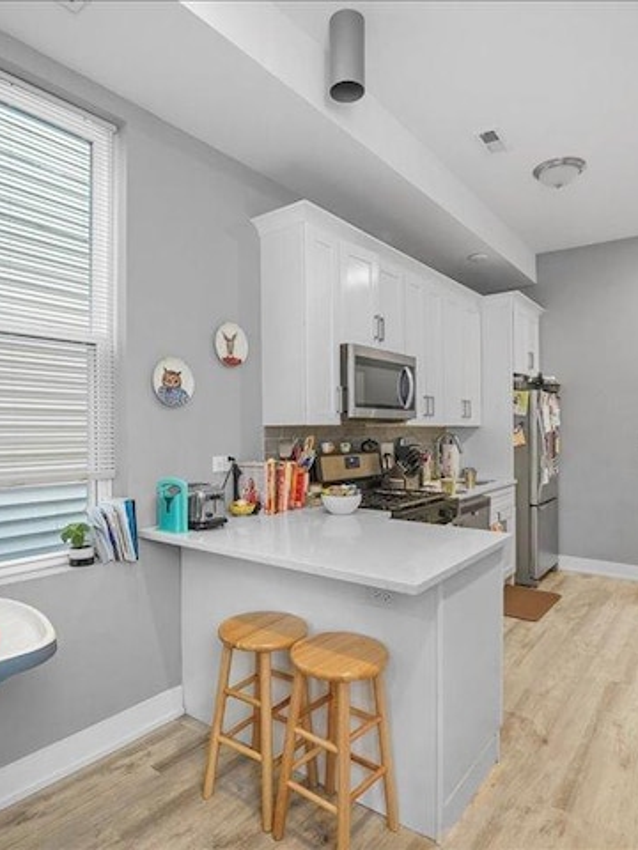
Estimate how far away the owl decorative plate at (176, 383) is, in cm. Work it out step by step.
Opposite edges: (173, 357), (173, 409)
Real size ≈ 23.6 cm
Size in the image = 409 − 357 = 52 px
Focal length ≈ 550 px
Distance from the camera = focal length × real size / size in the image = 550 × 23.6 / 52 = 249.6 cm
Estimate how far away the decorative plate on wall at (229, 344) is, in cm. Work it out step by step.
Opposite edges: (231, 321), (231, 367)
Real size ≈ 23.6 cm
Size in the image = 367 − 321 = 46 px
Distance from the camera = focal length × real size / size in the image = 550 × 23.6 / 46 = 282.2 cm
